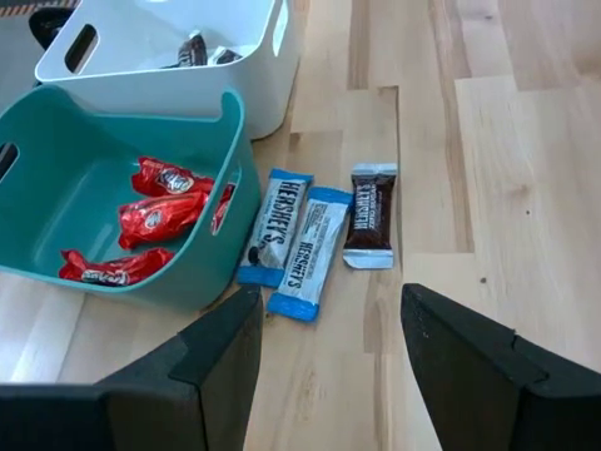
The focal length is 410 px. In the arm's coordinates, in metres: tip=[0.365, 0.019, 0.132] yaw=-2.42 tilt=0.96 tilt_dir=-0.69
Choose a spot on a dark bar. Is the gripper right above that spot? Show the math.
Dark bar: at (371, 217)
Where the gripper would land: (370, 401)
Error right in the picture ≈ 0.011 m
Error up in the picture ≈ 0.110 m
Picture right, in the arm's axes = (cos(yaw), sin(yaw)) = (cos(-2.42), sin(-2.42)) = (-0.751, -0.661)
Picture up, in the arm's axes = (-sin(yaw), cos(yaw)) = (0.661, -0.751)
Move = error right × picture right + error up × picture up = 0.011 × (-0.751, -0.661) + 0.110 × (0.661, -0.751) = (0.064, -0.090) m
Goal = tip + move = (0.365, 0.019) + (0.064, -0.090) = (0.429, -0.071) m
Length of the move = √(0.064² + (-0.090)²) = 0.110 m
Lined up (within 0.02 m)? 0.110 ≥ 0.02, so no
